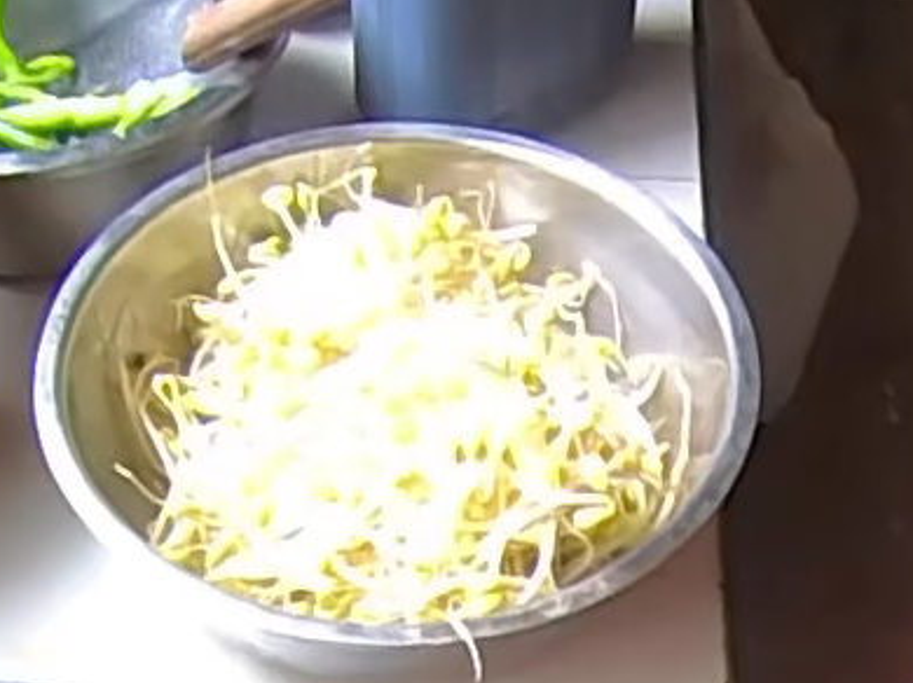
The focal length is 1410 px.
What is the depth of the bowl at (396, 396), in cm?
56.1
